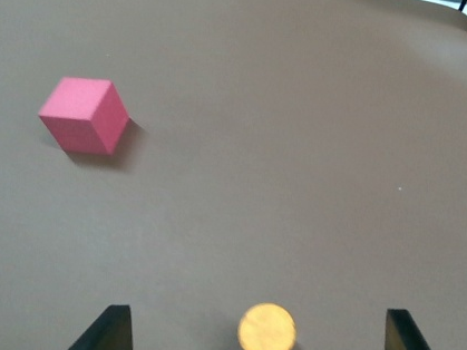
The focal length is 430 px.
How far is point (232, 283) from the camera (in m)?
0.389
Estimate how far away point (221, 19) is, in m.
0.626
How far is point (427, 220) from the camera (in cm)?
41.7
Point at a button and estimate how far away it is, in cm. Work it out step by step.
Pixel: (266, 336)
Opposite edges: (239, 342), (295, 342)
Span in the image = 295 - 239 = 56 px
Physical span ≈ 3.8 cm
Depth = focal length * physical span / span in the image = 430 * 3.8 / 56 = 29.2 cm
